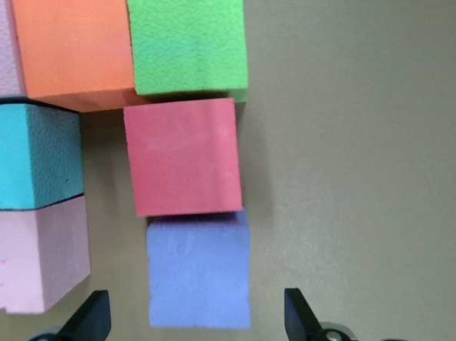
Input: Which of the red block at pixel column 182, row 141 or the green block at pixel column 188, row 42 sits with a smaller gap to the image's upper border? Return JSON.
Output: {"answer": "the green block"}
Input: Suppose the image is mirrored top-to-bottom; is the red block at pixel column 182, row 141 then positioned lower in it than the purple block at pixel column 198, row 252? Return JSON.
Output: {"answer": "yes"}
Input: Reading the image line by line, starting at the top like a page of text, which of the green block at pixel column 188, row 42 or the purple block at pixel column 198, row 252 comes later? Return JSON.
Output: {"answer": "the purple block"}
